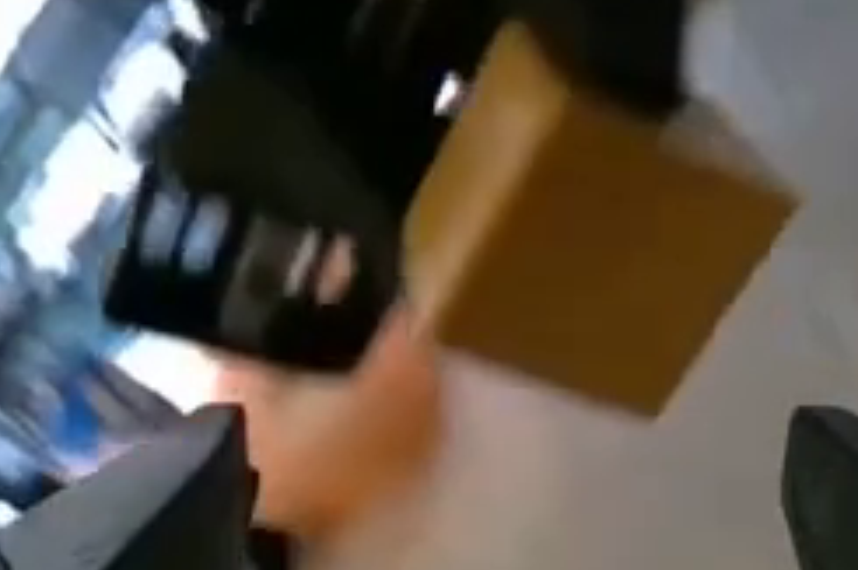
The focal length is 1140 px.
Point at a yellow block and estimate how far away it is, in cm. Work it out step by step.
Pixel: (600, 215)
Edge pixels: (521, 370), (647, 120)
Size in the image = √((647 − 521)² + (370 − 120)²) = 280 px
Actual size ≈ 3.0 cm
Distance from the camera = focal length × actual size ÷ size in the image = 1140 × 3.0 ÷ 280 = 12.2 cm
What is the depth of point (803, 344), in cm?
37.3
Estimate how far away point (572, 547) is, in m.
0.414
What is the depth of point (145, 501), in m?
0.083
